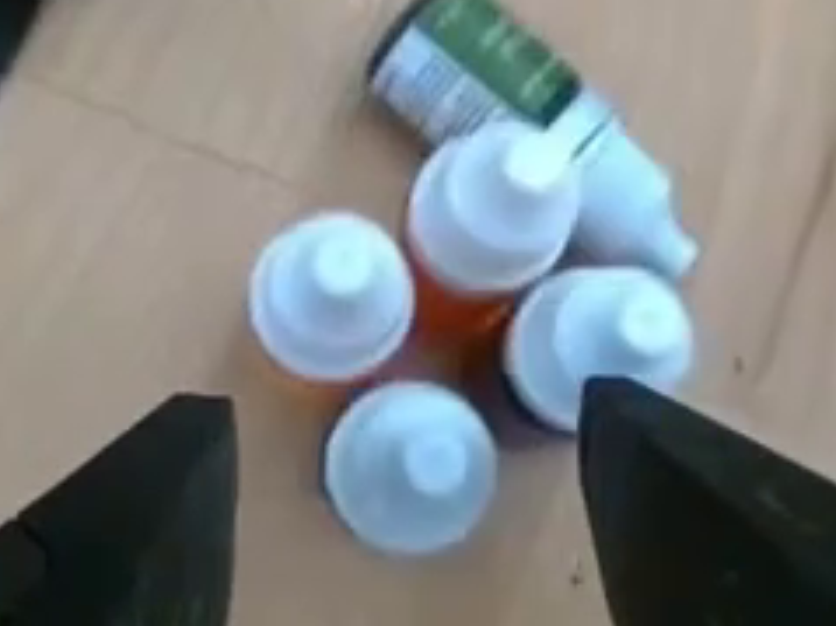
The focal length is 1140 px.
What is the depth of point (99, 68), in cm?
15.9
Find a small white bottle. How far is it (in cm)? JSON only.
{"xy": [411, 466], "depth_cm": 11.2}
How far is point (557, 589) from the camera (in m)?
0.145
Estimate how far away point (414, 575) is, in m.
0.145
